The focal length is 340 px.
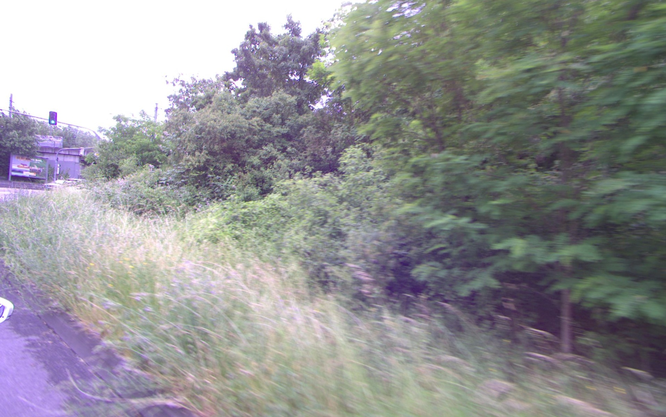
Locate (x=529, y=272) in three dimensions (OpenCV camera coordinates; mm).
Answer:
(1603, 432, 2815)

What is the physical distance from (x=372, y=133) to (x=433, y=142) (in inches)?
34.9

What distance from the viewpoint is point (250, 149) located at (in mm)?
13028

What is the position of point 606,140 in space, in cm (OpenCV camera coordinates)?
(229, -62, 288)

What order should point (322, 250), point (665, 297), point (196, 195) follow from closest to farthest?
point (665, 297)
point (322, 250)
point (196, 195)

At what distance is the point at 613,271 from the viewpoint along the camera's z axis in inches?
108

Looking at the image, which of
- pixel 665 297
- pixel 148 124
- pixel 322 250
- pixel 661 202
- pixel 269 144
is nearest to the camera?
pixel 661 202

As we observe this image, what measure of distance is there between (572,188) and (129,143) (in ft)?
98.2

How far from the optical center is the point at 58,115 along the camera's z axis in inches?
1074

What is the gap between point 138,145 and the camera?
25674mm

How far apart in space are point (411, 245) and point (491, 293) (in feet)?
5.21

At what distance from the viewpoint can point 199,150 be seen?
13065 mm

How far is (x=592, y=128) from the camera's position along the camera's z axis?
249 centimetres

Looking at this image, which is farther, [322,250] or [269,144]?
[269,144]

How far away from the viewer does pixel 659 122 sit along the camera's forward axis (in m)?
2.01

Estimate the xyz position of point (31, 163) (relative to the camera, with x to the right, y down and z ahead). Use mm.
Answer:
(-40593, -7002, 45863)

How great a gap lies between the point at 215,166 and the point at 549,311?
1117cm

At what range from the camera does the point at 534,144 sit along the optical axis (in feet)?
10.2

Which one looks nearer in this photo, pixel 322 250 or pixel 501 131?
pixel 501 131

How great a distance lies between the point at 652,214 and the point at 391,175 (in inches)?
121

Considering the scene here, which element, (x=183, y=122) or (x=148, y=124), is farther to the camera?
(x=148, y=124)

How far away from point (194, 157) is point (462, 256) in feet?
35.0

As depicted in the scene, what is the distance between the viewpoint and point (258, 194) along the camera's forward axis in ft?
36.0
